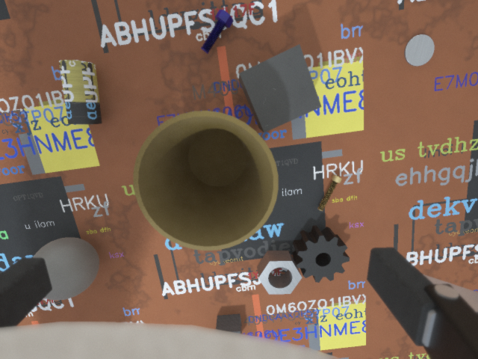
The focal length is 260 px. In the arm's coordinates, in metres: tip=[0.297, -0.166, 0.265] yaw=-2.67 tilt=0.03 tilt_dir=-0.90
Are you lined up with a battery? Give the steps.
Battery: at (81, 92)
Spot straight below the gripper: (227, 165)
Gap right in the image: about -0.116 m
Gap up in the image: about 0.067 m
Image right, in the arm's axes = (cos(yaw), sin(yaw)) = (cos(-2.67), sin(-2.67)) = (-0.891, -0.454)
Image up, in the arm's axes = (-sin(yaw), cos(yaw)) = (0.454, -0.891)
Move = gap right * image right + gap up * image up = -0.116 * (-0.891, -0.454) + 0.067 * (0.454, -0.891) = (0.134, -0.007) m
Goal = tip + move = (0.297, -0.166) + (0.134, -0.007) = (0.431, -0.173) m
Distance to move = sqrt(0.134^2 + (-0.007)^2) = 0.134 m
Lined up (within 0.02 m)? 0.134 >= 0.02, so no
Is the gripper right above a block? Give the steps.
Block: at (279, 89)
Spot straight below the gripper: (227, 165)
Gap right in the image: about 0.043 m
Gap up in the image: about 0.065 m
Image right, in the arm's axes = (cos(yaw), sin(yaw)) = (cos(-2.67), sin(-2.67)) = (-0.891, -0.454)
Image up, in the arm's axes = (-sin(yaw), cos(yaw)) = (0.454, -0.891)
Move = gap right * image right + gap up * image up = 0.043 * (-0.891, -0.454) + 0.065 * (0.454, -0.891) = (-0.009, -0.077) m
Goal = tip + move = (0.297, -0.166) + (-0.009, -0.077) = (0.288, -0.243) m
Distance to move = sqrt((-0.009)^2 + (-0.077)^2) = 0.078 m
Lined up (within 0.02 m)? 0.078 >= 0.02, so no
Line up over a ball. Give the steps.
Ball: at (69, 266)
Spot straight below the gripper: (227, 165)
Gap right in the image: about -0.140 m
Gap up in the image: about -0.079 m
Image right, in the arm's axes = (cos(yaw), sin(yaw)) = (cos(-2.67), sin(-2.67)) = (-0.891, -0.454)
Image up, in the arm's axes = (-sin(yaw), cos(yaw)) = (0.454, -0.891)
Move = gap right * image right + gap up * image up = -0.140 * (-0.891, -0.454) + (-0.079) * (0.454, -0.891) = (0.089, 0.134) m
Goal = tip + move = (0.297, -0.166) + (0.089, 0.134) = (0.386, -0.032) m
Distance to move = sqrt(0.089^2 + 0.134^2) = 0.161 m
Lined up to begin with (within 0.02 m)? 0.161 >= 0.02, so no
